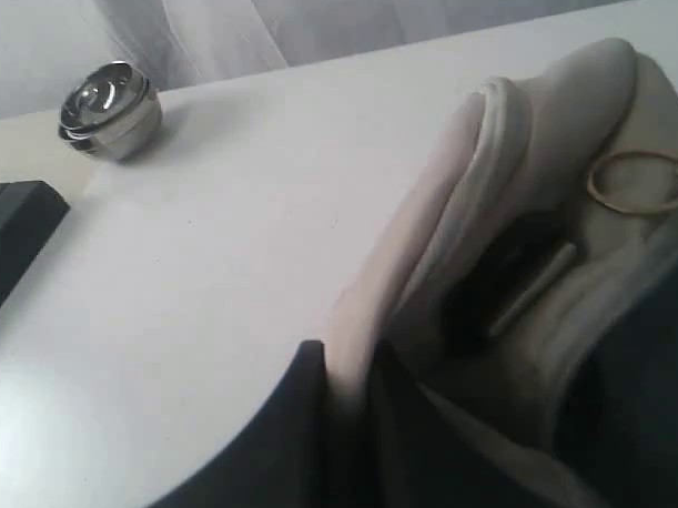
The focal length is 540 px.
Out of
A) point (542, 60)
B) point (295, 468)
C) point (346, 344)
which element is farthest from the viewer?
point (542, 60)

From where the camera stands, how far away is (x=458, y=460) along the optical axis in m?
0.073

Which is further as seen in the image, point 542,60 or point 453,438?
point 542,60

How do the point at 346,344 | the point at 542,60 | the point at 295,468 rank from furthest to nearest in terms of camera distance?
1. the point at 542,60
2. the point at 346,344
3. the point at 295,468

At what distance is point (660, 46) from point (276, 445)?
0.611 metres

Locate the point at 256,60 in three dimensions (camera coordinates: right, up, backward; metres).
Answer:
(-0.127, 0.301, -0.838)

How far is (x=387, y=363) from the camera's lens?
0.335ft

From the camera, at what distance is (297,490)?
0.065m

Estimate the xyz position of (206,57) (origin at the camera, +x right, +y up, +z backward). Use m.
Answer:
(-0.213, 0.318, -0.872)

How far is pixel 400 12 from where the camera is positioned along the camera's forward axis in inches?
28.08

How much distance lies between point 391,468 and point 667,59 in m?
0.584

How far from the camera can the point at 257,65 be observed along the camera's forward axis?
2.773ft

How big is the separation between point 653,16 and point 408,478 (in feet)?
2.198

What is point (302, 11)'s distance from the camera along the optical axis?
0.749 m

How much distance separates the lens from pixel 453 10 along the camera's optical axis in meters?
0.691

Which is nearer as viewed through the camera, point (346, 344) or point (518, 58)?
point (346, 344)

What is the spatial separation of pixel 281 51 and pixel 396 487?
822mm

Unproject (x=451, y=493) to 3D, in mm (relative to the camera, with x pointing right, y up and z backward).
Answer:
(13, -28, -65)

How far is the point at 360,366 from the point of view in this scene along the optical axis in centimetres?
10.0

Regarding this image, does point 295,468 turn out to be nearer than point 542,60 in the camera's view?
Yes

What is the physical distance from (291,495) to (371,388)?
0.032 metres

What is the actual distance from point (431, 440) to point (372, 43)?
29.81 inches

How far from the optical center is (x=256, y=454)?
0.075 metres
